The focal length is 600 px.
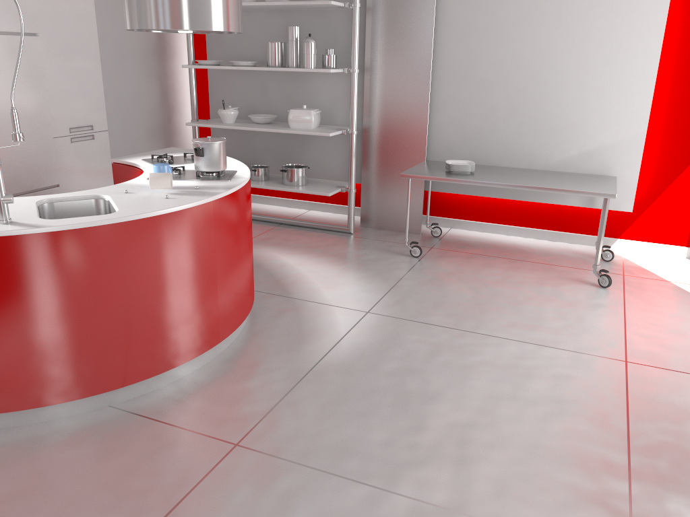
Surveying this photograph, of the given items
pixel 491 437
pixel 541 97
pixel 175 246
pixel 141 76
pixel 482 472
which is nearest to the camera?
pixel 482 472

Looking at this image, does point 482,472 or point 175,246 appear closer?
point 482,472

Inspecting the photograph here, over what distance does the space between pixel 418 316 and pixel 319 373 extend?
3.07ft

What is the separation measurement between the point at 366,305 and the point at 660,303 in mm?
1976

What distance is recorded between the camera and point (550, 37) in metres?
4.63

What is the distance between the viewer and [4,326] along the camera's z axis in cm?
239

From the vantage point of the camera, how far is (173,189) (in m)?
3.03

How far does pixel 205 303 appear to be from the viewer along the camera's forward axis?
2977 mm

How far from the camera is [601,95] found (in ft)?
15.1

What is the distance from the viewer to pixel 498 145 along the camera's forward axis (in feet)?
16.5

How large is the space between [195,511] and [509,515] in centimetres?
111

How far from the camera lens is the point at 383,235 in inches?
214

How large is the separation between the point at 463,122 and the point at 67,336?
12.1 feet

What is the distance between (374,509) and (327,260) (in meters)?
2.74

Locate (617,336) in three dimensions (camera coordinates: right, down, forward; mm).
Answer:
(1605, 462, 3520)

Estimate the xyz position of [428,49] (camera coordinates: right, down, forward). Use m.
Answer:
(0.69, -1.74, 4.96)

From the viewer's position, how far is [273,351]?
326 centimetres

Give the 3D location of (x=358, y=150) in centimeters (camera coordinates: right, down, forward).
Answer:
(13, -100, 554)

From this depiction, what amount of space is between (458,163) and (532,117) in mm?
739

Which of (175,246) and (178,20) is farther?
(178,20)

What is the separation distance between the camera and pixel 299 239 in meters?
5.26

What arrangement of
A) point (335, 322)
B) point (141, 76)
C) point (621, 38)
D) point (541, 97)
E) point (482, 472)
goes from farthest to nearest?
point (141, 76) → point (541, 97) → point (621, 38) → point (335, 322) → point (482, 472)

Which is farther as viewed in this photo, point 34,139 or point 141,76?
point 141,76
